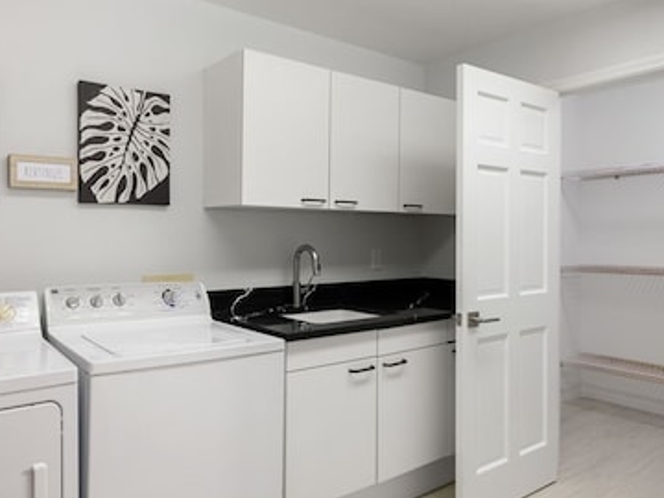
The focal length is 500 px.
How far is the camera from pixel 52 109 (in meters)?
1.92

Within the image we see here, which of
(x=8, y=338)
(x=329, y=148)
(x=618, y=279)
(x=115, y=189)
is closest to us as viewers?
(x=8, y=338)

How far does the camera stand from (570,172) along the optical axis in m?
4.35

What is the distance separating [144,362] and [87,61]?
1.38 m

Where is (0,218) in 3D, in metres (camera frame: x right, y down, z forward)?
(-1.32, -0.12, 1.79)

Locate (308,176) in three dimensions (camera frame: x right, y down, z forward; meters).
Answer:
(-0.12, -0.34, 2.38)

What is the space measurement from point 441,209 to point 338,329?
125 cm

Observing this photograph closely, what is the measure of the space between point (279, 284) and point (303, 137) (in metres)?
0.83

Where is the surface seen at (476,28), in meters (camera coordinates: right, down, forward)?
(0.78, -1.24, 3.01)

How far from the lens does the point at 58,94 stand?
76.3 inches

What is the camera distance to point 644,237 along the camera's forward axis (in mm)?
4129

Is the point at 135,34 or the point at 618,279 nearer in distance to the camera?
the point at 135,34

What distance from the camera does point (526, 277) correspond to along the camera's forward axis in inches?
108

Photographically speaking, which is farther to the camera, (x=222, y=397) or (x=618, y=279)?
(x=618, y=279)

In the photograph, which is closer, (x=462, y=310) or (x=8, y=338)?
(x=8, y=338)

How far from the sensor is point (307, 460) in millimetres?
2095

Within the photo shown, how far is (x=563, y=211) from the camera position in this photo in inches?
172

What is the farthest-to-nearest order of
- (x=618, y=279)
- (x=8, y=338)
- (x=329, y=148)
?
(x=618, y=279) > (x=329, y=148) > (x=8, y=338)

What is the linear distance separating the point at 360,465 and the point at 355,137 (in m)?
1.54

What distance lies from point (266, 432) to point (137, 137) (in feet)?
4.52

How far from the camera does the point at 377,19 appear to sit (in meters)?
2.76

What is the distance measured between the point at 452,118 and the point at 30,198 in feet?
7.77

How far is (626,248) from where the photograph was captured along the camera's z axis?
166 inches
